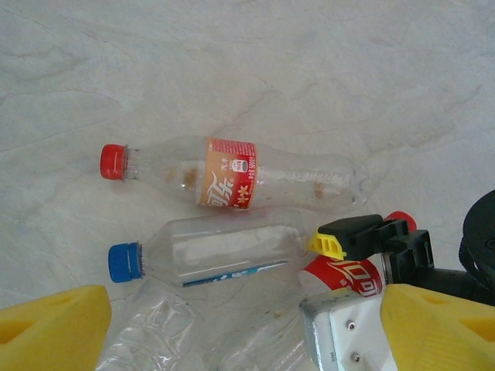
Input: Find the true width of the orange label at x=230, y=166.
Output: Approximately 4.4 cm
Input: What is the length of the red cap at x=112, y=160 at its widest or tallest, whichever is longer?
Output: Approximately 2.9 cm
Input: Judging by the image, how wide do you think the red cap at x=112, y=160 is?
Output: Approximately 1.8 cm
